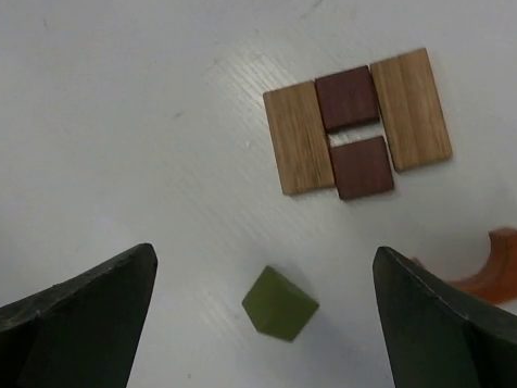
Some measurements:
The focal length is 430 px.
**Drawing a vertical line through the reddish-orange arch, how many of the olive green block seen at 279,304 and the reddish-orange arch lie strictly to its right in the picture: one or none?**
none

**If the olive green block seen at 279,304 were nudged slightly to the right from the camera's view, would the olive green block seen at 279,304 and the reddish-orange arch end up further apart or closer together?**
closer together

